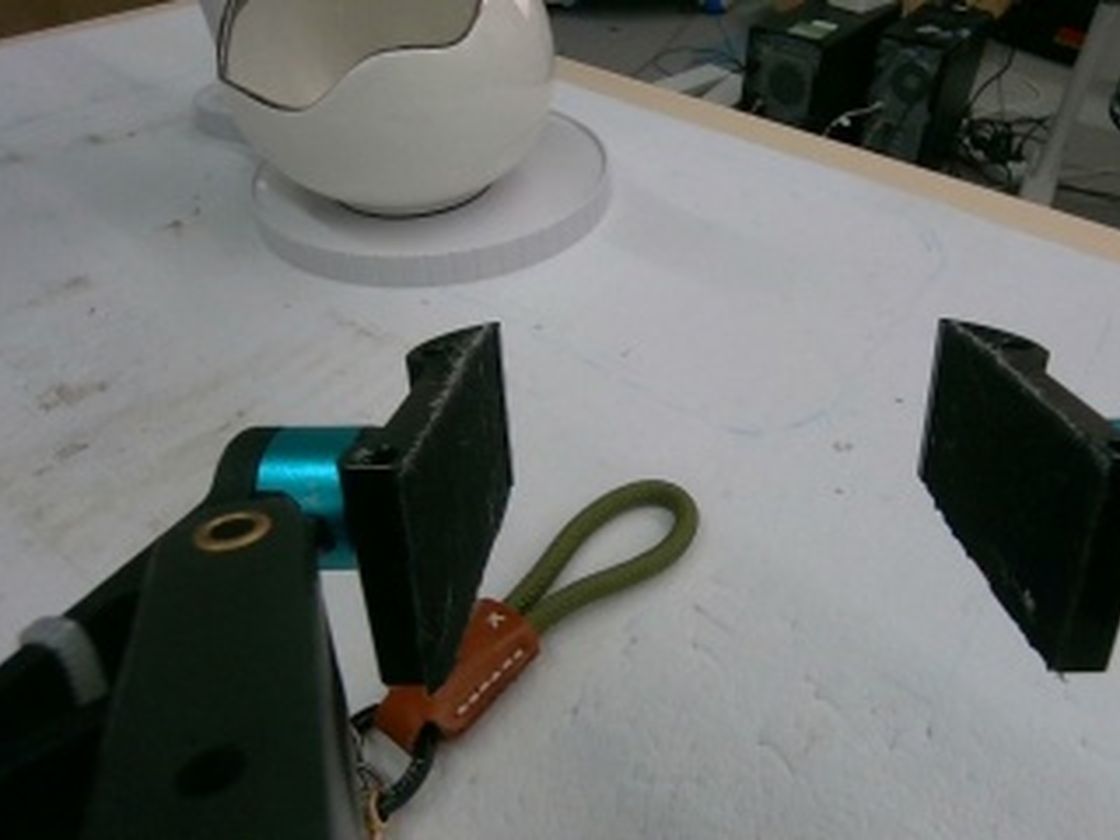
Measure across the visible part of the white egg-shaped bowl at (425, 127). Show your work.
Real size: about 11.6 cm
Edges: (274, 166), (550, 77)
Size in pixels = sqrt((550 - 274)^2 + (166 - 77)^2) = 290 px
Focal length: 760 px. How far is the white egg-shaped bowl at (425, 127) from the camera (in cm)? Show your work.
Depth = focal length * real size / size in pixels = 760 * 11.6 / 290 = 30.4 cm
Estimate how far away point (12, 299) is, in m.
0.30
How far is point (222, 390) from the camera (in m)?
0.27
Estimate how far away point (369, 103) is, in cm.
27.0
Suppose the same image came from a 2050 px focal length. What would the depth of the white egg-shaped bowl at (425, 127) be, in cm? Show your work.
Depth = focal length * real size / size in pixels = 2050 * 11.6 / 290 = 82.0 cm
